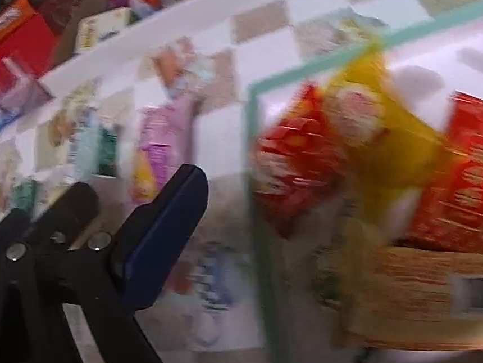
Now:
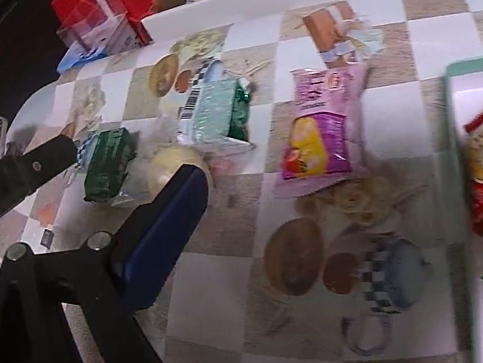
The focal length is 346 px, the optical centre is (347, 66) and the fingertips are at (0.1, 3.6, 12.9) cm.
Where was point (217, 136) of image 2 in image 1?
[90, 175]
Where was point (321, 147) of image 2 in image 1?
[151, 174]
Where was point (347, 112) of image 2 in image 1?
[171, 142]
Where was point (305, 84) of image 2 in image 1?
[143, 121]
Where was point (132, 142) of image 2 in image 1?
[41, 190]
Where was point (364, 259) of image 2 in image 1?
[196, 264]
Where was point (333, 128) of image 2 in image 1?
[159, 157]
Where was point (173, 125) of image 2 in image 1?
[63, 171]
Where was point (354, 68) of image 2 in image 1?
[181, 100]
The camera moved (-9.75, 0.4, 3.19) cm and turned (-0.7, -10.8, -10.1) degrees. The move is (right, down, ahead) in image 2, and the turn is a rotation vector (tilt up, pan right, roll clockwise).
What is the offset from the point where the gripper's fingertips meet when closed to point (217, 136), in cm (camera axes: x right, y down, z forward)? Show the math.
Same point in image 1: (90, 175)
Lens distortion: too large to triangulate
Estimated depth ≈ 24.2 cm
Right of the camera ≈ -9.7 cm
Down from the camera ≈ 5.2 cm
From the fingertips = (right, down, depth) - fingertips = (-9.7, 5.2, 24.2) - (0.1, 3.6, 12.9) = (-9.8, 1.6, 11.3) cm
Would the fingertips close on that exact spot? no
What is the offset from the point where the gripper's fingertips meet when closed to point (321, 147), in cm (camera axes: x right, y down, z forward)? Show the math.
Same point in image 1: (151, 174)
Lens distortion: too large to triangulate
Estimated depth ≈ 20.8 cm
Right of the camera = (x - centre x) * depth / focal length = (321 - 347) * 20.8 / 346 = -1.6 cm
Down from the camera = (y - centre y) * depth / focal length = (147 - 66) * 20.8 / 346 = 4.9 cm
From the fingertips = (right, down, depth) - fingertips = (-1.6, 4.9, 20.8) - (0.1, 3.6, 12.9) = (-1.7, 1.3, 7.9) cm
Would the fingertips close on that exact spot? no
